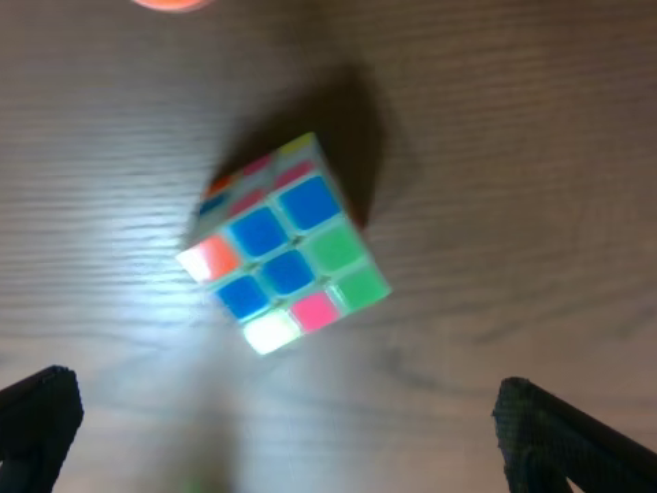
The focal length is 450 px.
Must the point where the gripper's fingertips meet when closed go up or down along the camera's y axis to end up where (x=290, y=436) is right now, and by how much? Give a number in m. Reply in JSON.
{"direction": "down", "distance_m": 0.084}

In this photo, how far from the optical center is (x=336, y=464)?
293 mm

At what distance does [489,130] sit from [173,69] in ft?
0.441

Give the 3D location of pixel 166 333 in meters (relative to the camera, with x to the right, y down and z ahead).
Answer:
(-0.088, 0.047, 0.232)

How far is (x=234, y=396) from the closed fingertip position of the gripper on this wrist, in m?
0.178

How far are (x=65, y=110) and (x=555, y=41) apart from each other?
20.0 cm

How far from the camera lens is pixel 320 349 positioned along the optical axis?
0.807 feet

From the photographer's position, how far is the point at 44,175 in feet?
0.612

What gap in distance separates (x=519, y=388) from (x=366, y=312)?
5.76 inches

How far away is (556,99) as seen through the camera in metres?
0.193

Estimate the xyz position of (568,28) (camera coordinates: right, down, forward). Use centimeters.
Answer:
(9.2, -8.4, 18.0)

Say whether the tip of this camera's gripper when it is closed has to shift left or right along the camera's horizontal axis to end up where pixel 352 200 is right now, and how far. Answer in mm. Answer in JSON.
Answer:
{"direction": "right", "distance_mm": 20}

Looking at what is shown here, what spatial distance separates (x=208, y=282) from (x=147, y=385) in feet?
0.431

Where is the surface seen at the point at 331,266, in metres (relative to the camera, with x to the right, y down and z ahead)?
(0.001, 0.007, 0.156)

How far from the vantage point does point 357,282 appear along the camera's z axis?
0.160 m

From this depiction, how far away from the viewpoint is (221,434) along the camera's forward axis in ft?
0.895

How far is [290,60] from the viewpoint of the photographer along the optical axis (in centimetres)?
17.5

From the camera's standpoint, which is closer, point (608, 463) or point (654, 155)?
point (608, 463)

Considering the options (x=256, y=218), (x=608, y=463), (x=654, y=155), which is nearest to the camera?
(x=608, y=463)

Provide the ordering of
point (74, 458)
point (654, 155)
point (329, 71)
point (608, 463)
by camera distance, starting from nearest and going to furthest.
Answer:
point (608, 463) < point (329, 71) < point (654, 155) < point (74, 458)

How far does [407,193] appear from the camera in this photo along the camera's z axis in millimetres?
207

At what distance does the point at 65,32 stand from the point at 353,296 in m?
0.150

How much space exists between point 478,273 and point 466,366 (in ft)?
0.202

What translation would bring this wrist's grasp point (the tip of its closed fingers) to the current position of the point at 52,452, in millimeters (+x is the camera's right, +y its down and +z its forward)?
(-44, 6, -12)

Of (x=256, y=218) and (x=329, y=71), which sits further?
(x=329, y=71)

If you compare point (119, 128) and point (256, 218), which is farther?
point (119, 128)

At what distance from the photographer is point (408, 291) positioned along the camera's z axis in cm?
23.2
